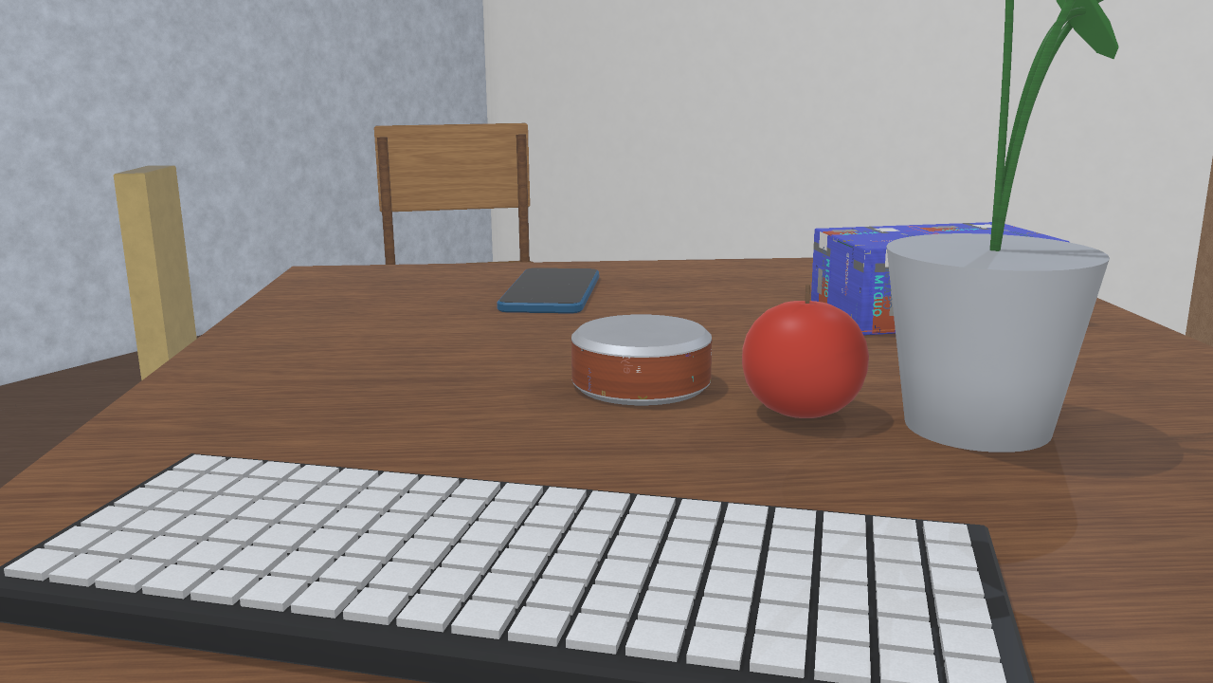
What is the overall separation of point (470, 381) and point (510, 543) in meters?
0.257

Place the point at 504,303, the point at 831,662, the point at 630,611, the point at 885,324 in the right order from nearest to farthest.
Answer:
the point at 831,662, the point at 630,611, the point at 885,324, the point at 504,303

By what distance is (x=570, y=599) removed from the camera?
33.2 cm

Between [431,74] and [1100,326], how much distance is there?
4.367 meters

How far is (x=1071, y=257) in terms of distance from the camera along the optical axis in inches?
19.33

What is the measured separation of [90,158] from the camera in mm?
3429

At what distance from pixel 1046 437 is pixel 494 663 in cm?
33.3

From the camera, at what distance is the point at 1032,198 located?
376.6cm

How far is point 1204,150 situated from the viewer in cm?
342.6

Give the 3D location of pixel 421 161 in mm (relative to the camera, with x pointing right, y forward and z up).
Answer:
(-512, 2745, 496)

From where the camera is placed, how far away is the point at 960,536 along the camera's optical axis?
37.5cm

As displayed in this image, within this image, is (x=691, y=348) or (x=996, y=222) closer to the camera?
(x=996, y=222)

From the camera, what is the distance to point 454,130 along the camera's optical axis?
2741 mm

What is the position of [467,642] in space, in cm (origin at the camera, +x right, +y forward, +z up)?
(-4.4, 31.4, -9.5)

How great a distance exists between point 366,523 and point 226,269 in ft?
12.607

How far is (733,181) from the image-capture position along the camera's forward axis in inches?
174.67

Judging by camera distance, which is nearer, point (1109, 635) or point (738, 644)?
point (738, 644)
